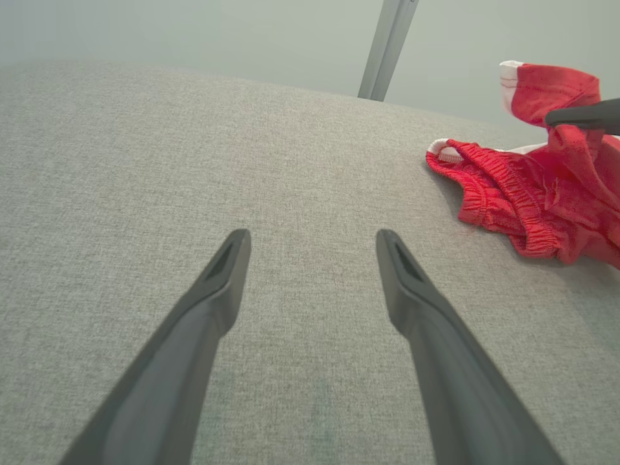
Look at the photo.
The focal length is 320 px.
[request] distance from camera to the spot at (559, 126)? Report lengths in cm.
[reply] 19.6
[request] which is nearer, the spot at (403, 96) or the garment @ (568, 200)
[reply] garment @ (568, 200)
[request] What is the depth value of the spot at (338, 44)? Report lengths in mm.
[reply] 656
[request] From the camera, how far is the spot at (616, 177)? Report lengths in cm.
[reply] 20.7
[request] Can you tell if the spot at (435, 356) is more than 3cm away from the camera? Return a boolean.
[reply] True
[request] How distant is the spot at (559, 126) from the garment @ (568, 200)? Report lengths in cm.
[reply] 5.6
